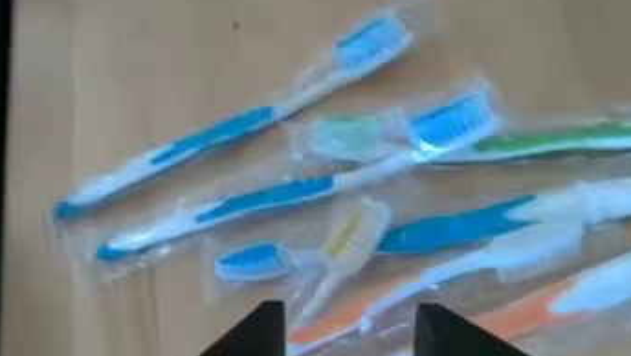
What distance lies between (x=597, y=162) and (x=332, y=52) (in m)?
0.110

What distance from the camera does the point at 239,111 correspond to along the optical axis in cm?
27.2

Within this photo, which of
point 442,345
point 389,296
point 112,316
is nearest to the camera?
point 442,345

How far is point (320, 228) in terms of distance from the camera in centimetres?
24.1

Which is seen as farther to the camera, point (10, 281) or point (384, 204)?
point (10, 281)

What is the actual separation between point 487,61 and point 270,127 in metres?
0.093

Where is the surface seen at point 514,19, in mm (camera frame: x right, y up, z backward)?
(78, 62, -242)

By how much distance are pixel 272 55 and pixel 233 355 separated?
0.213 m

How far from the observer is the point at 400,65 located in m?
0.253

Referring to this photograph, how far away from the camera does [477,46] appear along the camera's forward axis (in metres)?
0.244

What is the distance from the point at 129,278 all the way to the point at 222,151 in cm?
7.1

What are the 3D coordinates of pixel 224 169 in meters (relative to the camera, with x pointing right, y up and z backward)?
(-0.040, 0.003, -0.265)

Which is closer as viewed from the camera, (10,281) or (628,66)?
(628,66)

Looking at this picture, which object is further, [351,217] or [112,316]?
[112,316]

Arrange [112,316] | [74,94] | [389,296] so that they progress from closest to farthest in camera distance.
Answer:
[389,296], [112,316], [74,94]

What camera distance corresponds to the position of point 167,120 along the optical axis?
0.285 m

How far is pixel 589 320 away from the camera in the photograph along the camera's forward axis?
0.648 feet

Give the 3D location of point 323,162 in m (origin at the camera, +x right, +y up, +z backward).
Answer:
(0.003, 0.006, -0.249)

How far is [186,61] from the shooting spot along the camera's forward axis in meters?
0.292

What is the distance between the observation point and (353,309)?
224mm

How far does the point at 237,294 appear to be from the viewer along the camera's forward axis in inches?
9.57

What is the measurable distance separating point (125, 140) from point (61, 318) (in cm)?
9.0

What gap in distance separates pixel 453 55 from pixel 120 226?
0.166 metres
